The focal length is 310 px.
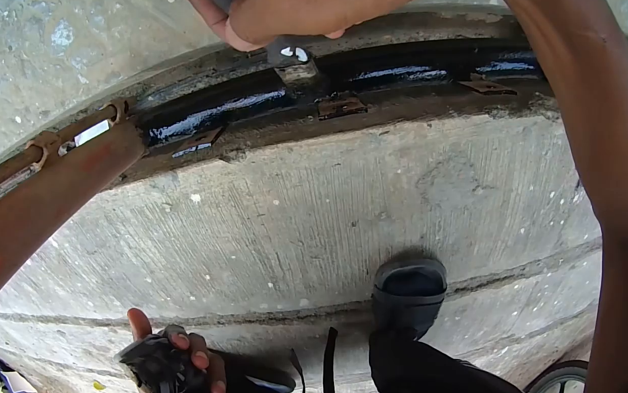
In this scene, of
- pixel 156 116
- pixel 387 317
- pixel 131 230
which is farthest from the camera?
pixel 387 317

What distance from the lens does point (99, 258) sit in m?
0.405

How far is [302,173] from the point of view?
339 millimetres

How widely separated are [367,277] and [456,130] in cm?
24.1

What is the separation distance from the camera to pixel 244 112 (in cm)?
26.1

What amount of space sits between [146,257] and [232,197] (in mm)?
181

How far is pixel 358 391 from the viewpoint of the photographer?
745 mm

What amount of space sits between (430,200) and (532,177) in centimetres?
16.5

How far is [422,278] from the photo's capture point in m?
0.411

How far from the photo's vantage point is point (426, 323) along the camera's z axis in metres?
0.432

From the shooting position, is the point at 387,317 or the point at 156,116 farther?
the point at 387,317

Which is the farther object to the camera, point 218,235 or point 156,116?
point 218,235

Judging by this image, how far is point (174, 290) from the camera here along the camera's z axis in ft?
1.480

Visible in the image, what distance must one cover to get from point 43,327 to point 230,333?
0.618m

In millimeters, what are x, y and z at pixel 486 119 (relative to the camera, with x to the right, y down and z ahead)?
(198, -89, 308)

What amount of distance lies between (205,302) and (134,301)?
0.469 ft

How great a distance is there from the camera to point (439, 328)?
21.81 inches

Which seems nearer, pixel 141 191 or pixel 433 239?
pixel 141 191

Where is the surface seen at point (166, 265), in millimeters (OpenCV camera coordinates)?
(-217, 101, 415)

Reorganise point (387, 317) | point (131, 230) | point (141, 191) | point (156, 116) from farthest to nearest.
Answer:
1. point (387, 317)
2. point (131, 230)
3. point (141, 191)
4. point (156, 116)

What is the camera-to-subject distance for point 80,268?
1.363ft

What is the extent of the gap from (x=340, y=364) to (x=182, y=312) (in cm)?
36.6

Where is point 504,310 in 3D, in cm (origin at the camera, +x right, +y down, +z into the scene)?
(41.3, 22.4, 53.6)
